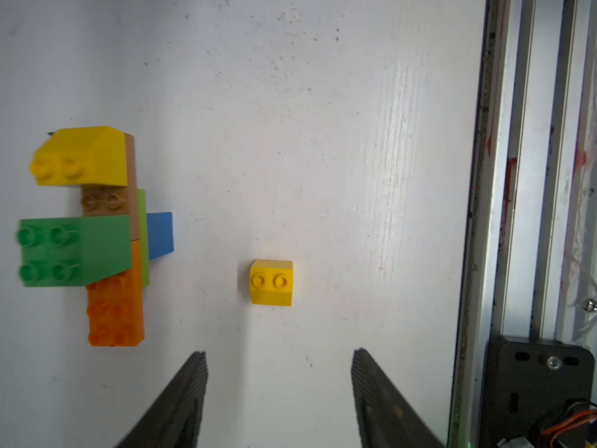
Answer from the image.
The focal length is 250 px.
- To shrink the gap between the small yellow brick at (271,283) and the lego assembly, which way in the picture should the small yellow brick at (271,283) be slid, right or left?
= left
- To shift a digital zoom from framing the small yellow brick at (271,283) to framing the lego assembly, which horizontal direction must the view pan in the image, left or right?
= left
